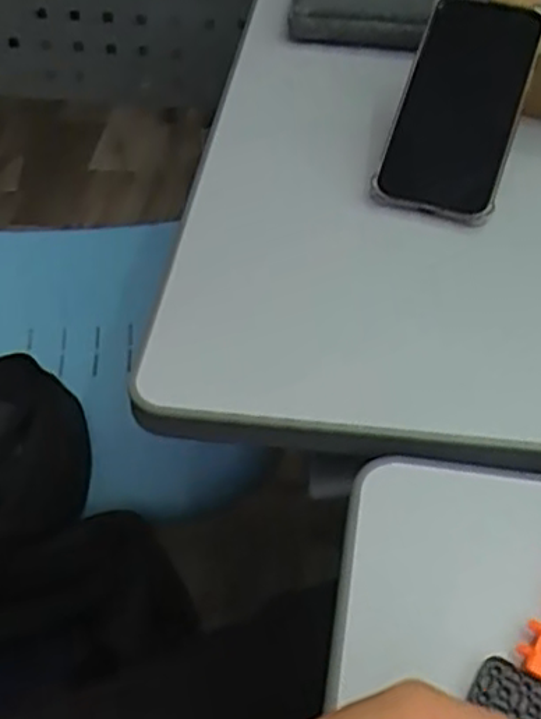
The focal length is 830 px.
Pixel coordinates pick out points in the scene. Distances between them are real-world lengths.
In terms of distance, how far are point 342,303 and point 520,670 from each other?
0.368m

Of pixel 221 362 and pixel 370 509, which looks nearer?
pixel 370 509

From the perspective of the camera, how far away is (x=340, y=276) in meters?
0.643

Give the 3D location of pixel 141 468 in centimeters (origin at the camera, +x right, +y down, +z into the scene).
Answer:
(-12.5, 10.6, 80.7)

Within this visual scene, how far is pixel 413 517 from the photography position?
0.399 metres

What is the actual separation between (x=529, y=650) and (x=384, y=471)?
108 mm

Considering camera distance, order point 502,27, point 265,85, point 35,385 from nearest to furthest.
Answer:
point 502,27
point 265,85
point 35,385

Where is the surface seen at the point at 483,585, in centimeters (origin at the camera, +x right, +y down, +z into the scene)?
(9.9, 10.6, 38.4)

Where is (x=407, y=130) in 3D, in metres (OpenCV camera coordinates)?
(0.097, -0.161, 0.581)

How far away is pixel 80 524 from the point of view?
2.282 ft

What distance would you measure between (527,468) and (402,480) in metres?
0.065

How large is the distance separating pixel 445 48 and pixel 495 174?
0.108 m

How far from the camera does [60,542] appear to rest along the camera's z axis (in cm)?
68.4

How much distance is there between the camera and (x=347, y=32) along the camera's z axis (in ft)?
2.332

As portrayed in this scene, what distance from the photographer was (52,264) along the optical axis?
38.63 inches

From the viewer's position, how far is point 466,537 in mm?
396

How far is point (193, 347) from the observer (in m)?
0.679

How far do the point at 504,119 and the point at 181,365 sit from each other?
1.022 feet

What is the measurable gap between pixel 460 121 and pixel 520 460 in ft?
0.886

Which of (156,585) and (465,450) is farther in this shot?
(156,585)

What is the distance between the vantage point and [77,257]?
3.216ft

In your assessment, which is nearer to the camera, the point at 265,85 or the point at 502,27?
the point at 502,27

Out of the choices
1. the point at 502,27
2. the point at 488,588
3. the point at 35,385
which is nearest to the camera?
the point at 488,588
